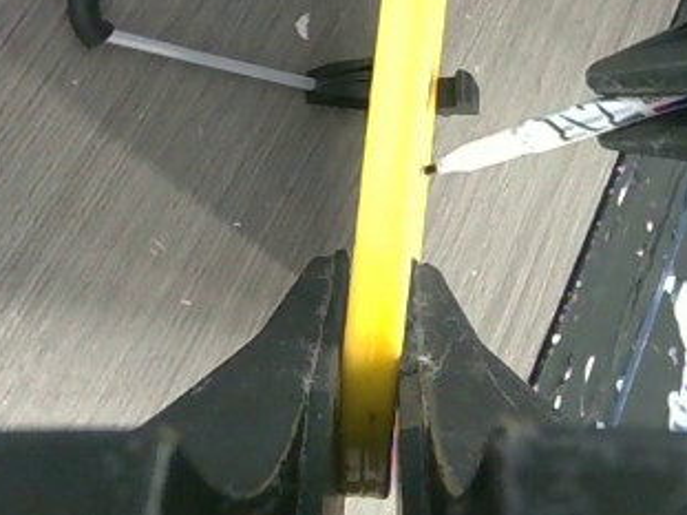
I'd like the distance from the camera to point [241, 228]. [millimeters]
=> Roughly 357 millimeters.
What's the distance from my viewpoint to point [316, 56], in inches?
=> I'd say 14.8 inches.
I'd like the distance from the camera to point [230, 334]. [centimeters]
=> Approximately 35.5 centimeters.
